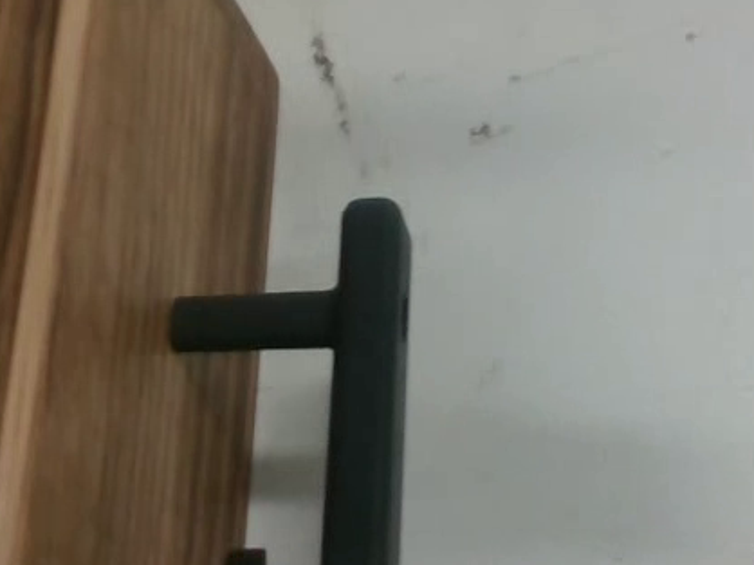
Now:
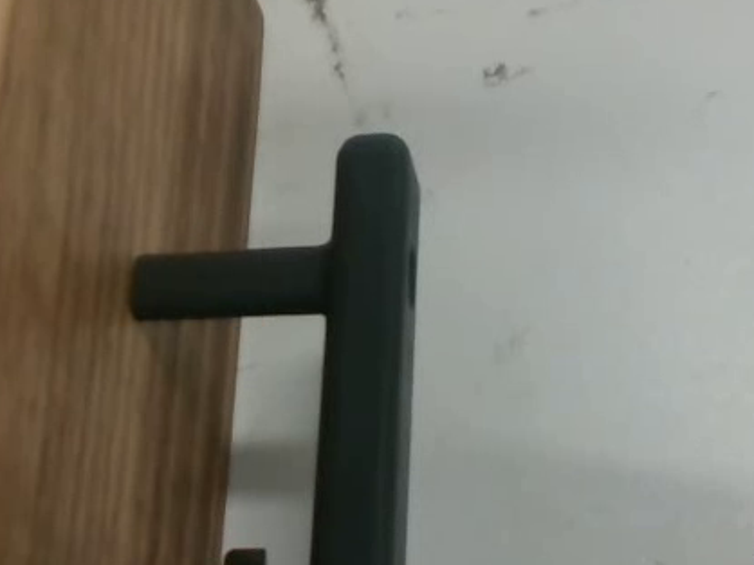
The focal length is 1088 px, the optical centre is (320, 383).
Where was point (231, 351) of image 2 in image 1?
[252, 377]
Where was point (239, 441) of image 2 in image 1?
[259, 453]
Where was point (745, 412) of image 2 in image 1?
[694, 427]
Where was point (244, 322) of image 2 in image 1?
[263, 353]
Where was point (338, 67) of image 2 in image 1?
[343, 124]
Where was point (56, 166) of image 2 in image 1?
[112, 230]
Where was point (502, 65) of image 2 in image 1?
[486, 125]
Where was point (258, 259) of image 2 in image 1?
[275, 301]
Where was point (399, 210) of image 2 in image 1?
[394, 261]
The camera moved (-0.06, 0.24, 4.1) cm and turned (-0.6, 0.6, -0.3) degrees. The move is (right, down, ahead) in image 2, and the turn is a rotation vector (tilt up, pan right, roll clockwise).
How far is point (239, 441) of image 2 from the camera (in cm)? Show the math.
Match in image 1: (259, 453)
Lens distortion: small
Without the rotation = (259, 453) rotated by (0.6, -0.6, 0.3) degrees = (247, 441)
Parallax in x = 247 - 239 = 8 px, too small to triangulate
Depth by eye ~ 27.6 cm
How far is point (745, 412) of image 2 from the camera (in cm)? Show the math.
Match in image 1: (694, 427)
Lens distortion: small
Without the rotation = (694, 427) rotated by (0.6, -0.6, 0.3) degrees = (681, 417)
Parallax in x = 681 - 745 = -64 px
Pixels from centre = 681 - 320 = 361 px
Depth = (focal length * move right - pixels from centre * move ahead) / parallax = (1088 * (-0.06) - 361 * 4.1) / (-64) = (-65.28 - 1480.1) / (-64) = -1545.38 / (-64) = 24.1 cm
